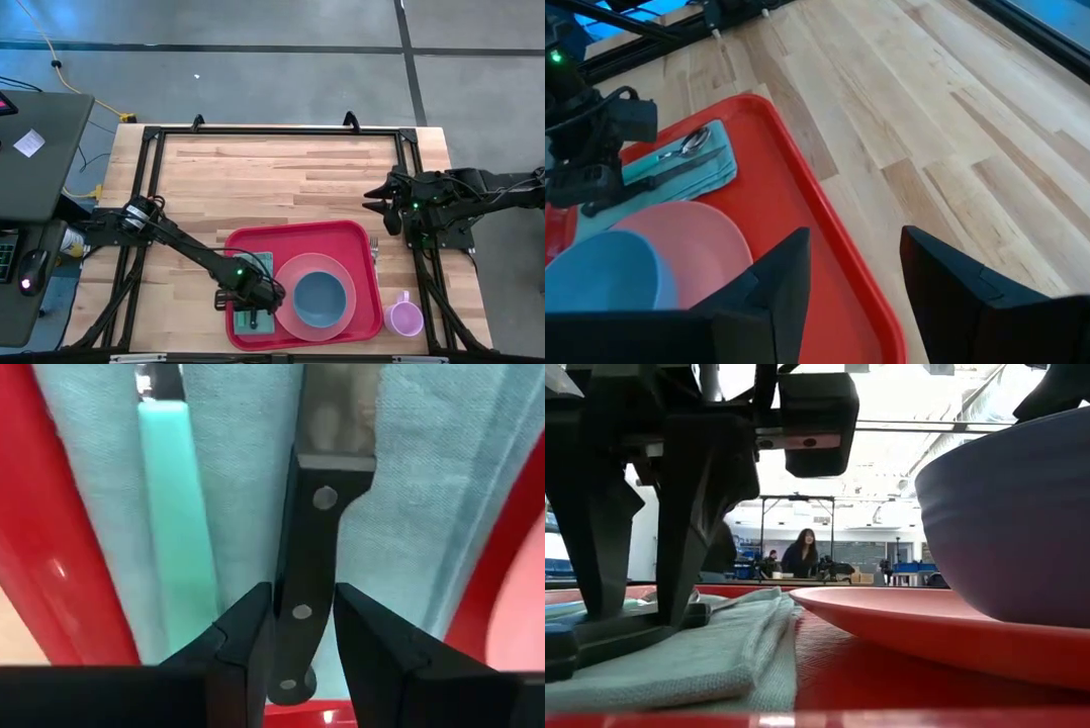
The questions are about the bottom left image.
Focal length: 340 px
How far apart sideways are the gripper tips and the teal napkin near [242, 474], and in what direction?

About 19 millimetres to the left.

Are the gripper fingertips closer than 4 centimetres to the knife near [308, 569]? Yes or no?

yes

